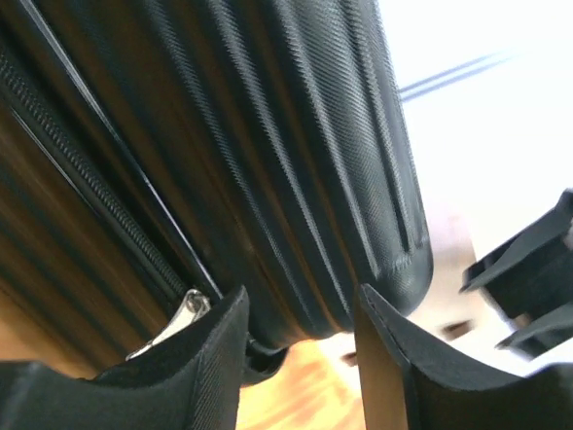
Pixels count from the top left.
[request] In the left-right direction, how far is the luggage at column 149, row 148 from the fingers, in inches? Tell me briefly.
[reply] Just about 2.3 inches to the left.
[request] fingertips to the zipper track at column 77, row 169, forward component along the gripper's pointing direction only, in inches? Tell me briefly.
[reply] About 1.3 inches.
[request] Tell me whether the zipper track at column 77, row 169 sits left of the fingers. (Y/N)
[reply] Y
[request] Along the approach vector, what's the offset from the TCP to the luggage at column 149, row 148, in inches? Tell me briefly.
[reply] 1.6 inches from the fingertips.
